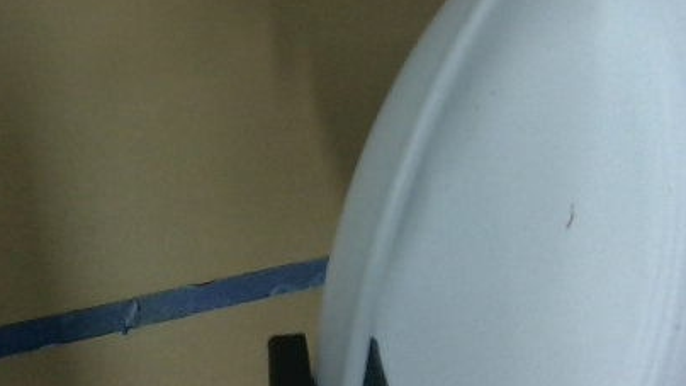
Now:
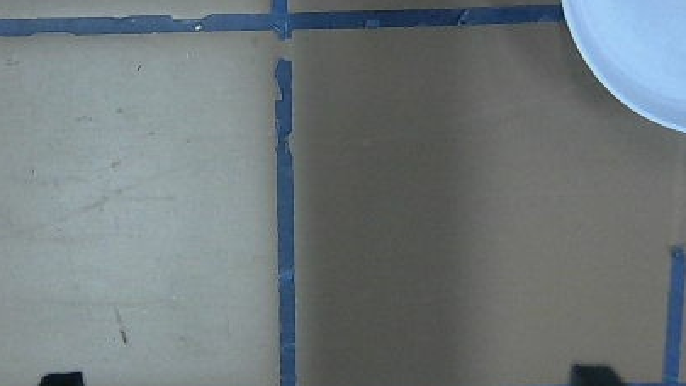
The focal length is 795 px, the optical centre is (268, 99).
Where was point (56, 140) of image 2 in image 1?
out of view
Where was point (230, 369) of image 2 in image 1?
out of view
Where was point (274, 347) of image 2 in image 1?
out of view
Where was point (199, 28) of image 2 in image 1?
out of view
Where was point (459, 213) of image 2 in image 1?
out of view
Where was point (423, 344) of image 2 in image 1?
out of view
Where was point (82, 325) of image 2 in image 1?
out of view
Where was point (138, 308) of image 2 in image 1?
out of view
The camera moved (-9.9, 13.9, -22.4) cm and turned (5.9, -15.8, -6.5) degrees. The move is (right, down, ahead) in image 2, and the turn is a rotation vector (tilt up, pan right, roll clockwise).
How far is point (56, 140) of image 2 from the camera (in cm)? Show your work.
In image 1: out of view, so can't triangulate
Estimated depth ≈ 48.4 cm
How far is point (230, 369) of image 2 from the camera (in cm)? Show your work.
In image 1: out of view, so can't triangulate
Estimated depth ≈ 51.7 cm
